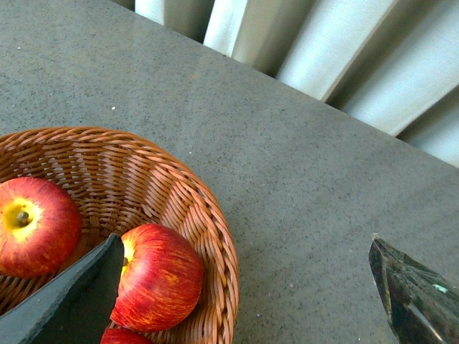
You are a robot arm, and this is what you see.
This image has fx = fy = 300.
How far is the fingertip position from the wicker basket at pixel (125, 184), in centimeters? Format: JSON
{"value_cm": 19.9}
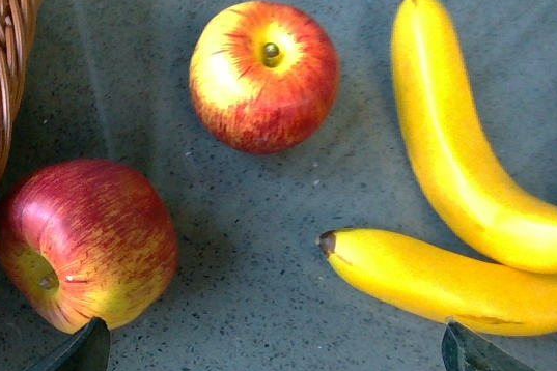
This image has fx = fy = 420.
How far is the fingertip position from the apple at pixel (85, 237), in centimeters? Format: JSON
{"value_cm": 7.9}
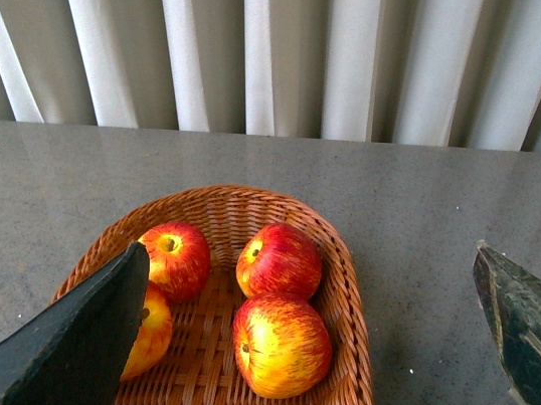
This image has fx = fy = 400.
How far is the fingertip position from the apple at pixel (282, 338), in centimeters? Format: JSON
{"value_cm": 18.6}
